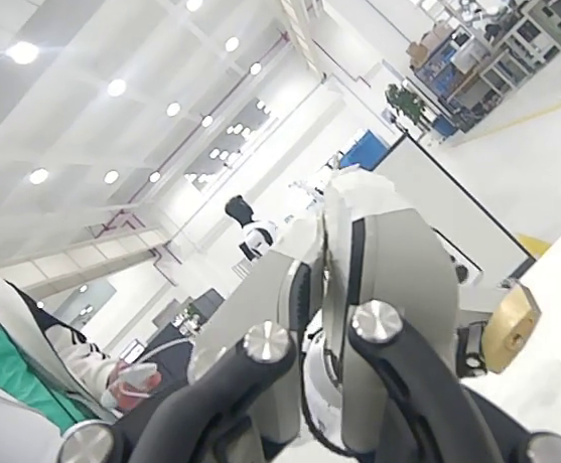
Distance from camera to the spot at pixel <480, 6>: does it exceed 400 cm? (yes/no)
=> yes
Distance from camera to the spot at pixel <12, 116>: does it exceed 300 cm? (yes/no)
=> yes
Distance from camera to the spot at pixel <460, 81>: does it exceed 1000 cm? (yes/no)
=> no
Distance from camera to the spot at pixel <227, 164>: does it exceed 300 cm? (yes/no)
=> yes
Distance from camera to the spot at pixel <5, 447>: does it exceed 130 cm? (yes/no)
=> no
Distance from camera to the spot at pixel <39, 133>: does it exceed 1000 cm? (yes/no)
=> no
